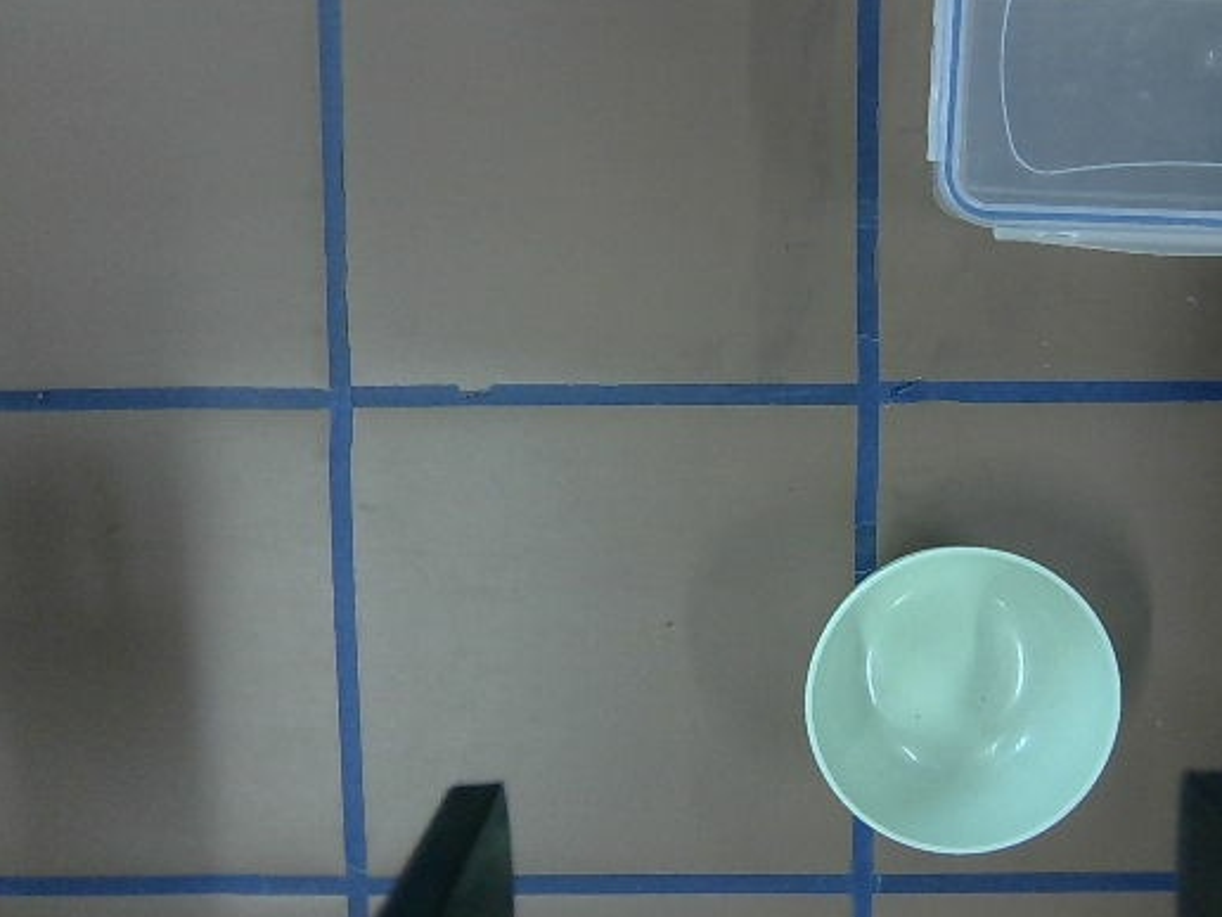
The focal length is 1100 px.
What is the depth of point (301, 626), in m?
0.53
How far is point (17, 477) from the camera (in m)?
0.52
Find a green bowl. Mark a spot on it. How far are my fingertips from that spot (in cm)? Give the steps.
Where the fingertips would meet: at (836, 802), depth ≈ 16.0 cm
Green bowl: at (965, 671), depth ≈ 52.2 cm
Forward = object depth − fingertip depth = 52.2 − 16.0 = 36.2 cm
Right of the fingertips ≈ 8.7 cm
Down from the fingertips ≈ 6.9 cm
Total distance = √(forward² + right² + down²) = √(36.2² + 8.7² + 6.9²) = 37.9 cm
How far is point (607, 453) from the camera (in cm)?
51.7
